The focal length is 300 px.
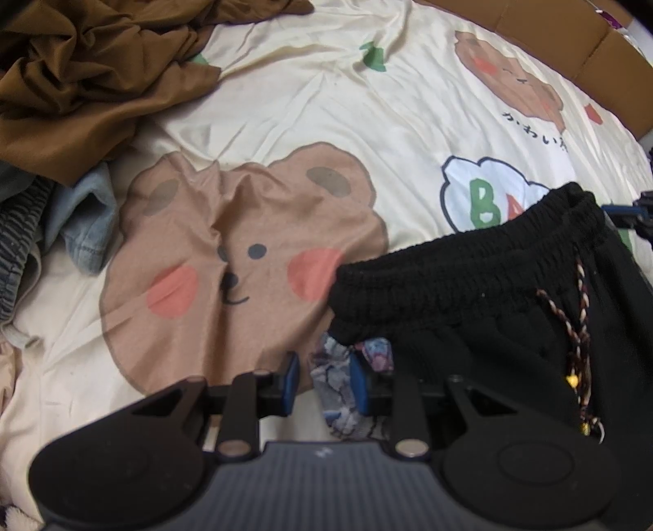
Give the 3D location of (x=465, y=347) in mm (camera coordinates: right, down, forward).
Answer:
(76, 34, 144)

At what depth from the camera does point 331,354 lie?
0.15 metres

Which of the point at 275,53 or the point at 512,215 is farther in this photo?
the point at 275,53

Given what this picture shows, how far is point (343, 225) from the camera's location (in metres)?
0.19

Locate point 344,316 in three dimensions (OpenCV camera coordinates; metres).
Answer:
(0.011, 0.017, 0.156)

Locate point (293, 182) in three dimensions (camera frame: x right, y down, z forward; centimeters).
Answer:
(-2.2, -7.1, 19.8)

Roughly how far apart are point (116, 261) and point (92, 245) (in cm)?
2.2

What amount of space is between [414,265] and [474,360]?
0.06m

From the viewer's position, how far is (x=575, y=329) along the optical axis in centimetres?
15.1

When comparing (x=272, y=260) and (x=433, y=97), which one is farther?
(x=433, y=97)

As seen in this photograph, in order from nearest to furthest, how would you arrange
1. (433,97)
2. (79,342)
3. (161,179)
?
(79,342), (161,179), (433,97)

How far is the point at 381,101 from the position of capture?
0.769 ft

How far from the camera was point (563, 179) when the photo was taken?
0.23m

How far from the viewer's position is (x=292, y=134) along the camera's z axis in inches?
8.34

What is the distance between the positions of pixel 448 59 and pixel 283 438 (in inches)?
17.17

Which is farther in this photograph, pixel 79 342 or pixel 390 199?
pixel 390 199

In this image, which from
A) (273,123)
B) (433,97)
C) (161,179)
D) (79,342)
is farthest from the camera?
(433,97)

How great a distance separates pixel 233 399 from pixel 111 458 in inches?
1.61

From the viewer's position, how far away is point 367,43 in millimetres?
255

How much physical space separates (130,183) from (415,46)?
0.36 meters

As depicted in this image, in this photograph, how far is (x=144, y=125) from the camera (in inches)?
7.47

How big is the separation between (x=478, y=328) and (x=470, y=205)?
0.11 m

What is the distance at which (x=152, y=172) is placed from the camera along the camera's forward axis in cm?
18.6
